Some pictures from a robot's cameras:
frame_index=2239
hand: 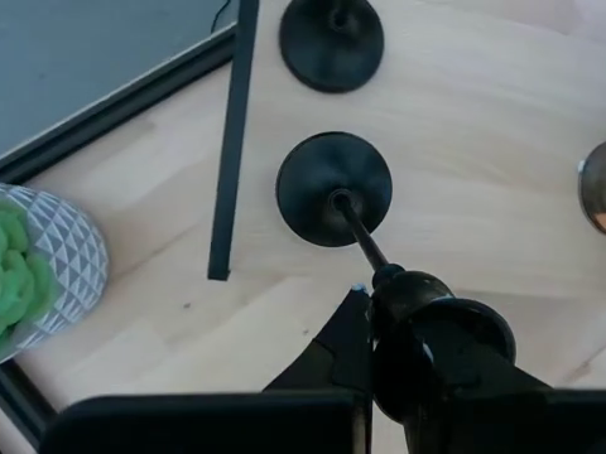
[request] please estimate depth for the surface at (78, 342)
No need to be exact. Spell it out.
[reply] thirty-nine centimetres
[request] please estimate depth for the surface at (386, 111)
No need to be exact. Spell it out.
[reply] twenty-seven centimetres
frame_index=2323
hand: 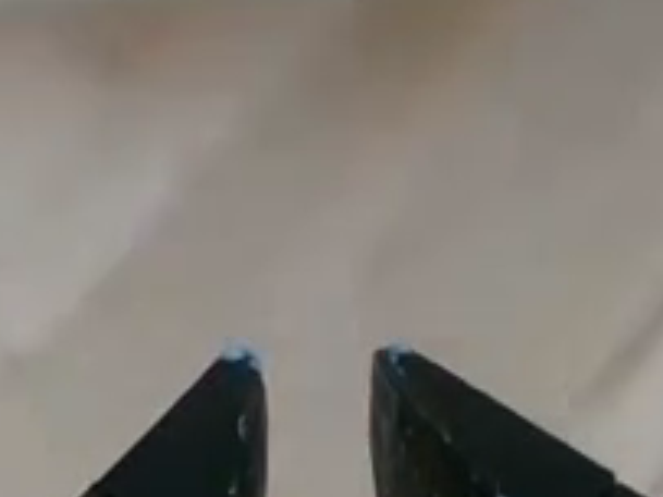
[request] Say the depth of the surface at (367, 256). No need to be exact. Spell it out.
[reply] forty-five centimetres
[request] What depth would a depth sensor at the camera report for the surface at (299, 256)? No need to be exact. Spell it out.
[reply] forty-four centimetres
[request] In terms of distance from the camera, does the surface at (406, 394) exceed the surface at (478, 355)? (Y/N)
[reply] N
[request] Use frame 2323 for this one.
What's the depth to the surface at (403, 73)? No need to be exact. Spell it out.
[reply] forty-five centimetres
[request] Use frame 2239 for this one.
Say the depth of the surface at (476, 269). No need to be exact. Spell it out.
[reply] twenty-eight centimetres
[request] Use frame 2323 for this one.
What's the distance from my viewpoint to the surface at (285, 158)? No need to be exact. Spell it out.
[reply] forty-four centimetres
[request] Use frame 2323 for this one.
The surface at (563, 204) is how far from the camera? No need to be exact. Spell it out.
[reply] forty-seven centimetres
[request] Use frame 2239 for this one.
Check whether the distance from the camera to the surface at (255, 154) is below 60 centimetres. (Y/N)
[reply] Y
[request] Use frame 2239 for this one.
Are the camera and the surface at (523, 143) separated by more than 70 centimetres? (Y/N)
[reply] N
